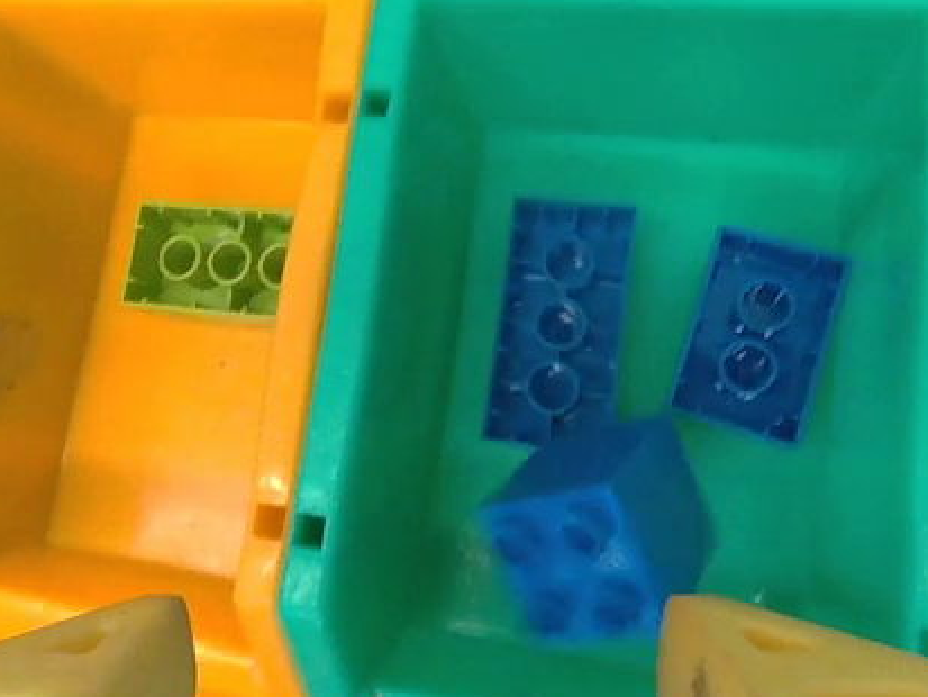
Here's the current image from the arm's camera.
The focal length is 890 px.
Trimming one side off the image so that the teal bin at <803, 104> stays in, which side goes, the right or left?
Left.
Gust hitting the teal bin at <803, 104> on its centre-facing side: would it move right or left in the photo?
Right.
